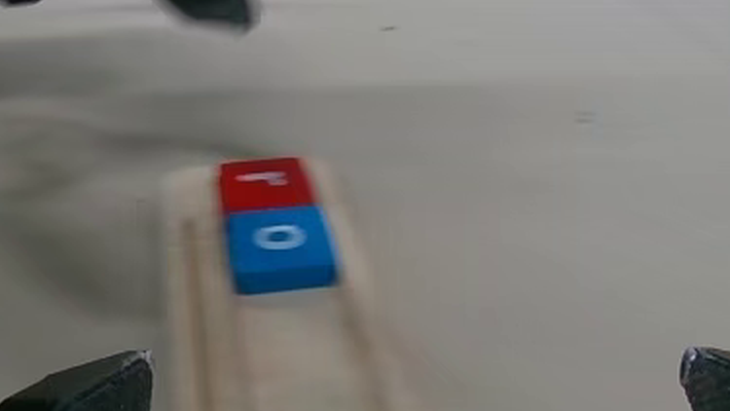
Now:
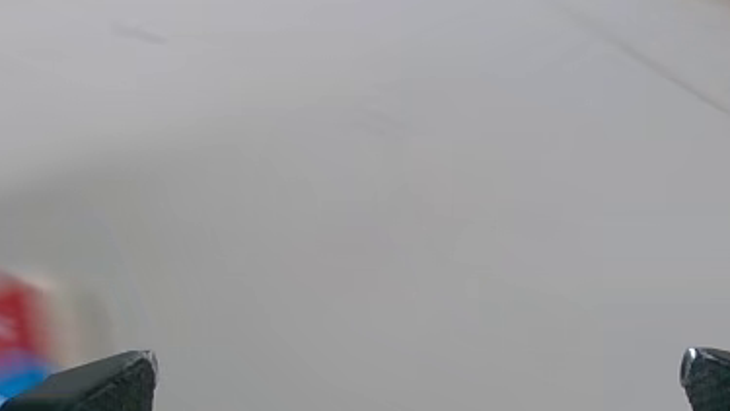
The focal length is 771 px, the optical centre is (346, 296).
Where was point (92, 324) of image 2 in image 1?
[334, 198]
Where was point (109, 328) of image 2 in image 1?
[349, 202]
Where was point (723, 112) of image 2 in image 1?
out of view
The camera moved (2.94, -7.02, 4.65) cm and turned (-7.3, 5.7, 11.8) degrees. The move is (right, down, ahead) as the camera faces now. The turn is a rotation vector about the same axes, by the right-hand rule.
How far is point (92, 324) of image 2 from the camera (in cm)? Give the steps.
In image 1: (334, 198)
Lens distortion: small
Corrected for the turn = (334, 198) rotated by (7.3, -5.7, -11.8) degrees = (225, 108)
Parallax in y = 108 − 324 = -216 px
Pixels from centre = 108 − 296 = -188 px
Depth = (focal length × move down − pixels from centre × move ahead) / parallax = (771 × (-7.02) − (-188) × 4.65) / (-216) = (-5412.42 − (-874.2)) / (-216) = -4538.22 / (-216) = 21.0 cm
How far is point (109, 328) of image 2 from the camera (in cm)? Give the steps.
In image 1: (349, 202)
Lens distortion: small
Corrected for the turn = (349, 202) rotated by (7.3, -5.7, -11.8) degrees = (241, 109)
Parallax in y = 109 − 328 = -219 px
Pixels from centre = 109 − 296 = -187 px
Depth = (focal length × move down − pixels from centre × move ahead) / parallax = (771 × (-7.02) − (-187) × 4.65) / (-219) = (-5412.42 − (-869.55)) / (-219) = -4542.87 / (-219) = 20.7 cm
